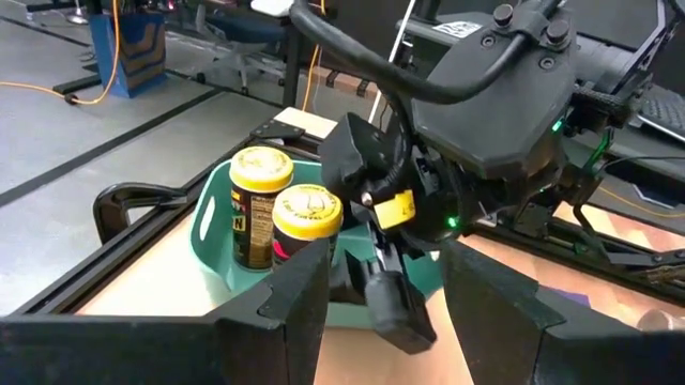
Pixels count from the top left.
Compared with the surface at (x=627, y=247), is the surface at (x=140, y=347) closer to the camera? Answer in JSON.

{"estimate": true}

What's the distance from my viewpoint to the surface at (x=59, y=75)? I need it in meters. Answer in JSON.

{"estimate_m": 2.334}

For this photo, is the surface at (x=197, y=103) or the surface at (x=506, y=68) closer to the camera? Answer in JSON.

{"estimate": "surface at (x=506, y=68)"}

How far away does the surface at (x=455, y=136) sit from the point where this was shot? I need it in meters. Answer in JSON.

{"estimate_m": 0.157}

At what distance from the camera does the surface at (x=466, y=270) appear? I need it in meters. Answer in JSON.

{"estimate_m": 0.086}

